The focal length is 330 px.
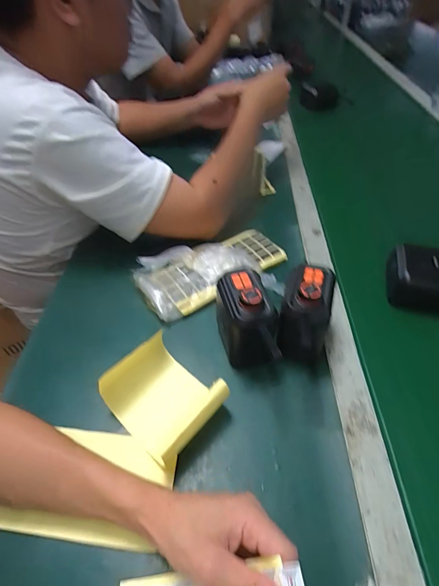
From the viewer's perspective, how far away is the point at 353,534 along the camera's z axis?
0.293m

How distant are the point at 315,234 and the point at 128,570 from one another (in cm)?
52.7

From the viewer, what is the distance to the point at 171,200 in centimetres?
51.9

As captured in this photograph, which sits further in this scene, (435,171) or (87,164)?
(435,171)

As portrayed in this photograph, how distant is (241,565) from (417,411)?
39.5cm

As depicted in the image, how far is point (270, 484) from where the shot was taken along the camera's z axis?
0.324 metres

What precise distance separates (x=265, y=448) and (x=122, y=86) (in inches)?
36.64

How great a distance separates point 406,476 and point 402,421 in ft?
0.256

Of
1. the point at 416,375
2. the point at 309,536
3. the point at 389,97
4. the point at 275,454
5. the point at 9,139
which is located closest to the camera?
the point at 309,536

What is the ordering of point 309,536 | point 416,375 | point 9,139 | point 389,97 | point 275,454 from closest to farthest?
point 309,536, point 275,454, point 9,139, point 416,375, point 389,97

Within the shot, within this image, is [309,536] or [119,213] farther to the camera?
[119,213]

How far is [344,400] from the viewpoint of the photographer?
38.0 centimetres

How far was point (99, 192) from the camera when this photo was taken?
466mm

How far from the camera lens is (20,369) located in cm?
41.7

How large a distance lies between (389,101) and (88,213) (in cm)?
106.8

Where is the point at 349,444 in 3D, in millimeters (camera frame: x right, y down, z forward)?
(134, 158, 347)

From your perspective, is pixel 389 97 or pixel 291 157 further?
pixel 389 97

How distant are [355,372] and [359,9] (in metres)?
2.089

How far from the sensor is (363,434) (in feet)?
1.164

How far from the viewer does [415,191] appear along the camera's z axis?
0.861 metres

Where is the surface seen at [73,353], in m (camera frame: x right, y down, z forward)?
(-0.198, 0.083, 0.443)

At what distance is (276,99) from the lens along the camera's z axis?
61.3cm

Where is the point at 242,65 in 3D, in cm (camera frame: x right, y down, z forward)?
(8.4, -84.4, 127.3)
